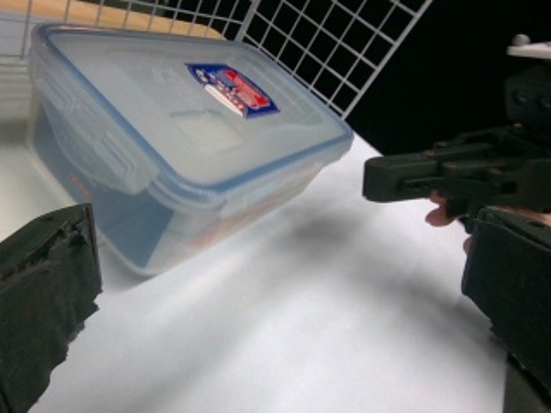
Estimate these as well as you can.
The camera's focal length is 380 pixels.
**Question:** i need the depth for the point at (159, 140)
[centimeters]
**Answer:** 16 cm.

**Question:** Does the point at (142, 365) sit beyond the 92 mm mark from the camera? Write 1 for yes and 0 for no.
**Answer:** 1

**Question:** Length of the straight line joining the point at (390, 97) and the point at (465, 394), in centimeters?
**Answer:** 87 cm.

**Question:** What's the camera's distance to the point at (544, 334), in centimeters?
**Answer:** 7 cm.

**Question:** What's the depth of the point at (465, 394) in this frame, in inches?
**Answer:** 11 in.

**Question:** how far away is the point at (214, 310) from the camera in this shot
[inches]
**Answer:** 8 in.

